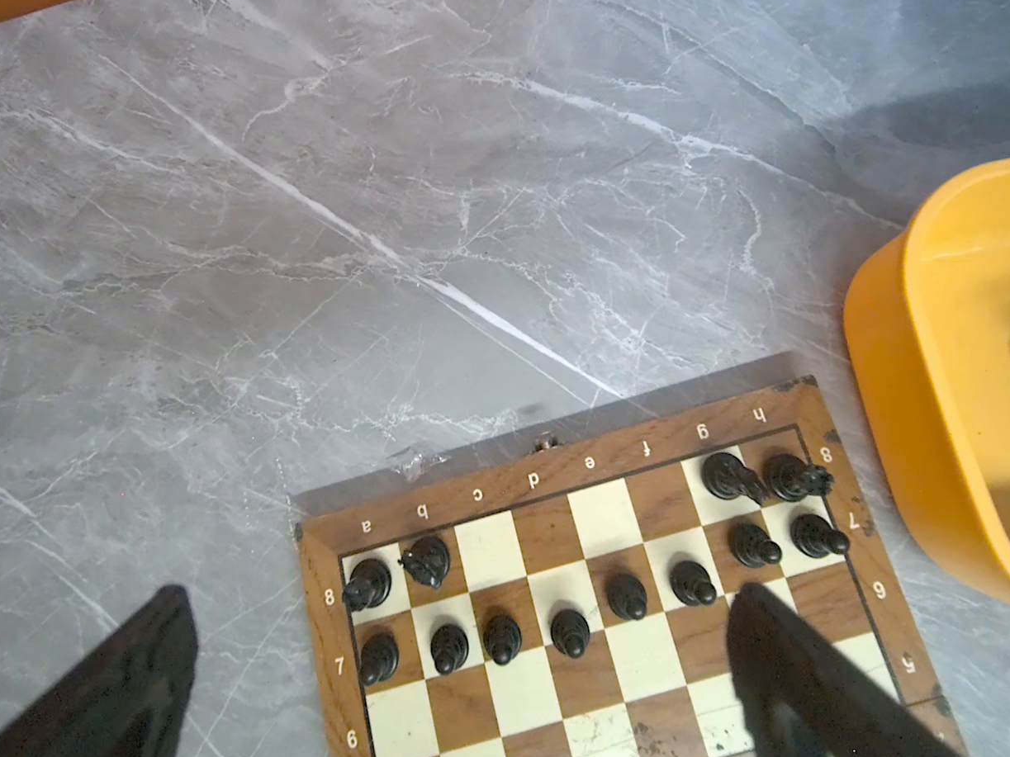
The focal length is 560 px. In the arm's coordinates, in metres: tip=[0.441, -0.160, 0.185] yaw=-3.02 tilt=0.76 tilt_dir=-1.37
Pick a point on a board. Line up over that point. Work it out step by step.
Board: pixel (618, 725)
Going straight down, the gripper lands at: (486, 535)
Gap right in the image ≈ 0.051 m
Gap up in the image ≈ -0.066 m
Image right, in the arm's axes = (cos(yaw), sin(yaw)) = (cos(-3.02), sin(-3.02)) = (-0.993, -0.121)
Image up, in the arm's axes = (-sin(yaw), cos(yaw)) = (0.121, -0.993)
Move = gap right × image right + gap up × image up = 0.051 × (-0.993, -0.121) + (-0.066) × (0.121, -0.993) = (-0.059, 0.059) m
Target = tip + move = (0.441, -0.160) + (-0.059, 0.059) = (0.382, -0.101) m
Length of the move = √((-0.059)² + 0.059²) = 0.083 m
Lined up already (within 0.02 m)? 0.083 ≥ 0.02, so no
